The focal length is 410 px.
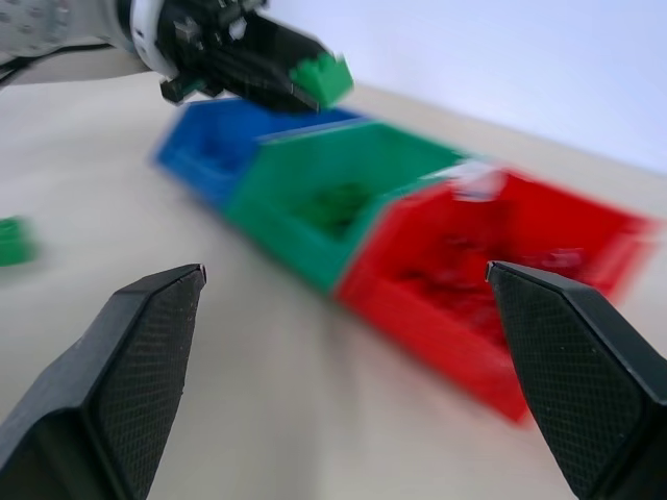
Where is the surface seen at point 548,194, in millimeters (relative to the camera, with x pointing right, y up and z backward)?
(158, 39, -294)

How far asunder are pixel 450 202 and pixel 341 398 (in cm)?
14.8

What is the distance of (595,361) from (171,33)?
265mm

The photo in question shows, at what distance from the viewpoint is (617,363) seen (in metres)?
0.060

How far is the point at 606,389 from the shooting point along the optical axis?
0.062m

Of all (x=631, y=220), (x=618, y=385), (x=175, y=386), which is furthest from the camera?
(x=631, y=220)

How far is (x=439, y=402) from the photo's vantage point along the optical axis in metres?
0.213

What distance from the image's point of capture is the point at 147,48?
9.91 inches

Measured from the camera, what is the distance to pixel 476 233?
284 mm

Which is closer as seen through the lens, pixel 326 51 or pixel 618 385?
pixel 618 385

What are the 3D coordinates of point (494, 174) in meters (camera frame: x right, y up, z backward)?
(0.125, 0.056, -0.310)

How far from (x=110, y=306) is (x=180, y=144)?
1.079ft

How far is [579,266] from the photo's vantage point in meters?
0.259

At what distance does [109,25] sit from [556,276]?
0.295m

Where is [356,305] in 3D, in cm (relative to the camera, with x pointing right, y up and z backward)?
(1.7, -3.3, -24.3)

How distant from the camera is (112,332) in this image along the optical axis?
0.065m

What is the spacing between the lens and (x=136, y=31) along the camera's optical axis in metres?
0.249

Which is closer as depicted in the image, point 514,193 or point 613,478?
point 613,478

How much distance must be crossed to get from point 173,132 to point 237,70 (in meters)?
0.150

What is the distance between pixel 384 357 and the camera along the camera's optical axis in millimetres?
238

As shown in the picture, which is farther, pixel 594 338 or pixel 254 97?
pixel 254 97

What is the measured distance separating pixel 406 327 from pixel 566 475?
15.5cm

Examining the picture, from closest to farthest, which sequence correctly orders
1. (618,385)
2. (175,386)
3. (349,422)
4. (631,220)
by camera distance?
(618,385)
(175,386)
(349,422)
(631,220)
